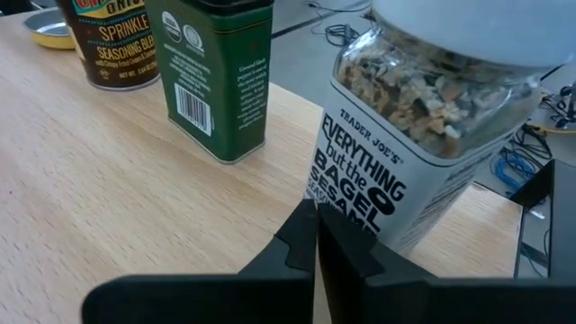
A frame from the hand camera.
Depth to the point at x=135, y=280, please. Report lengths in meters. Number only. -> 0.03
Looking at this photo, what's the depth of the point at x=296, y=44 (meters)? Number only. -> 2.35
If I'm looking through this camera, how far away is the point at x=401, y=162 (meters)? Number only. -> 0.07
